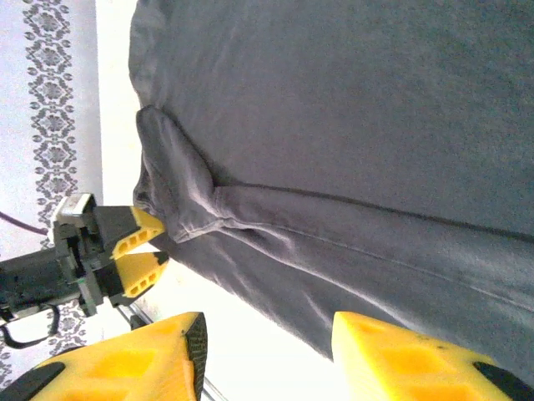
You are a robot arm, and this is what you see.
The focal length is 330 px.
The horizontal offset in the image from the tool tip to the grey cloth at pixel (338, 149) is 48 mm right.
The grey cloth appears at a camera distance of 219 mm.
